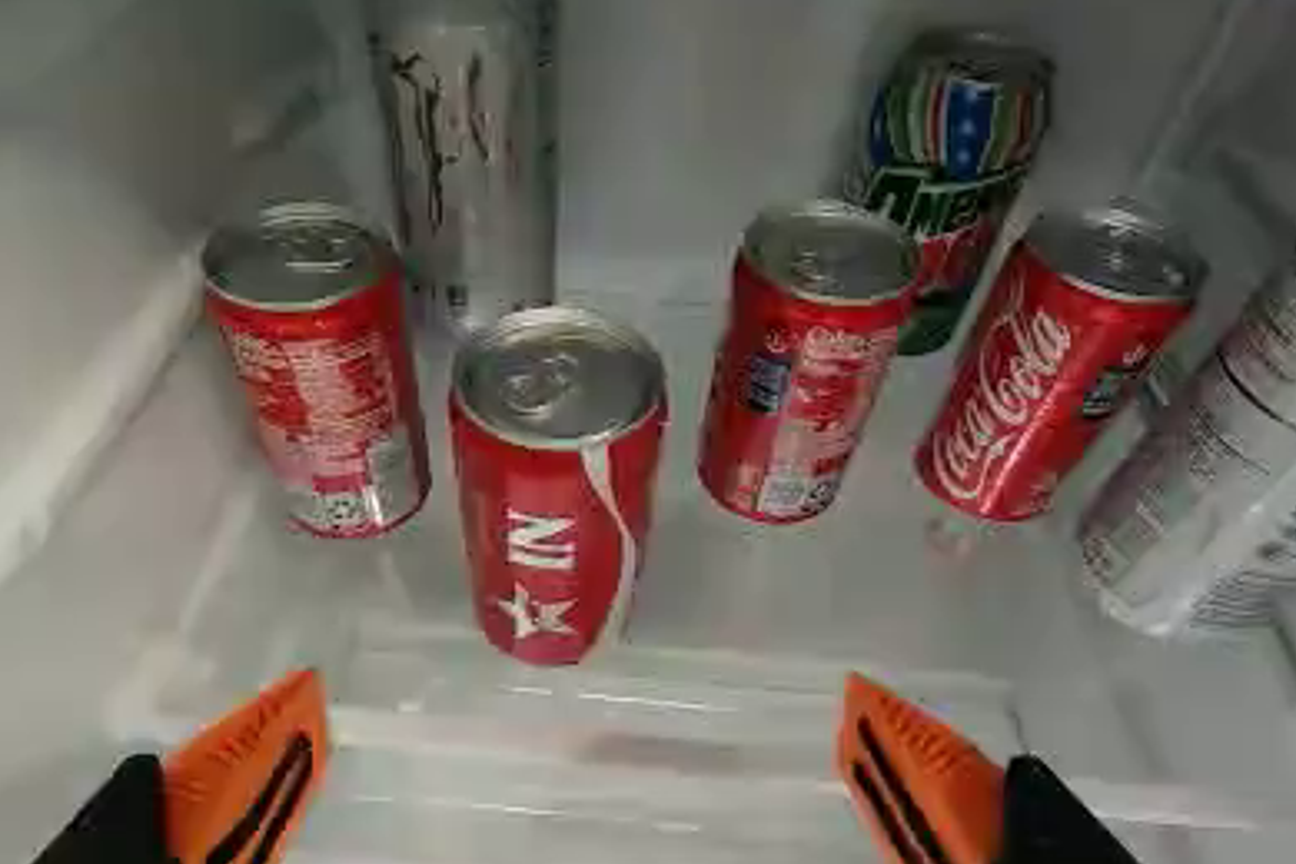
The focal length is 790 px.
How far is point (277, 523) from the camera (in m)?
0.319
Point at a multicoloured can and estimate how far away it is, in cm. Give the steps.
Pixel: (948, 181)
Edges: (860, 148), (1004, 217)
Size in the image = sqrt((1004 - 860)^2 + (217 - 148)^2) = 160 px
Actual size ≈ 6.4 cm
Depth = focal length * actual size / size in the image = 790 * 6.4 / 160 = 31.6 cm
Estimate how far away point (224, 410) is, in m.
0.289
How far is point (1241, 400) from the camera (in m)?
0.220
